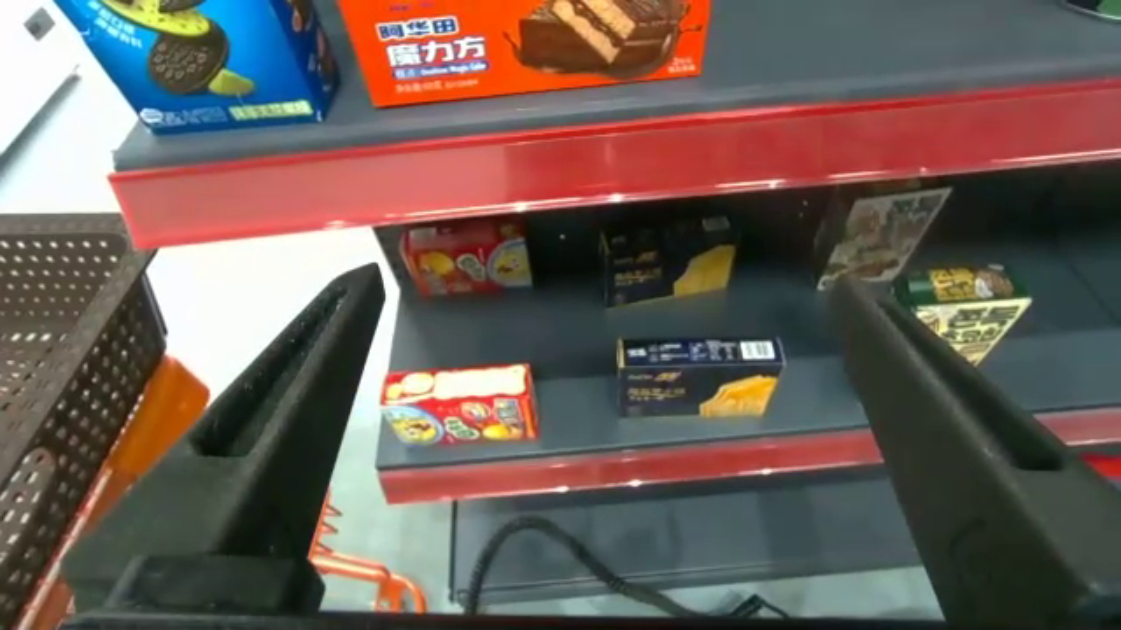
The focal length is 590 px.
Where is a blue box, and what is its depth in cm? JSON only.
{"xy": [219, 63], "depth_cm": 26.7}
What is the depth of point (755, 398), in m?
0.618
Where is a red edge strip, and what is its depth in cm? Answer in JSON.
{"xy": [768, 147], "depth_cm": 28.6}
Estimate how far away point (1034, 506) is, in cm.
7.4
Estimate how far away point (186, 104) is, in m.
0.283
